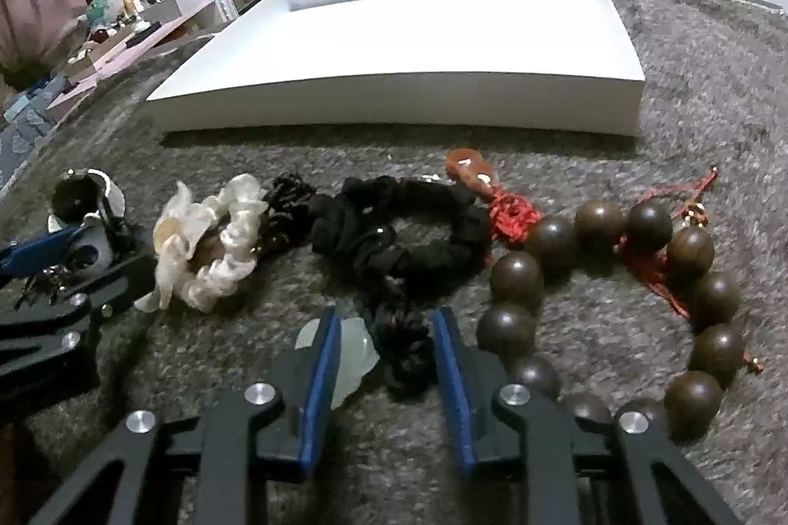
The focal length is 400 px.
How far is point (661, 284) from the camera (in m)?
0.117
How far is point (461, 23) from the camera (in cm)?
29.1
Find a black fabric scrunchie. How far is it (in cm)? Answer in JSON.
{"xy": [352, 232], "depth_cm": 14.3}
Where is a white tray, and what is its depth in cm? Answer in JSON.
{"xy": [457, 41], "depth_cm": 26.8}
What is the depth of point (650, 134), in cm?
16.7
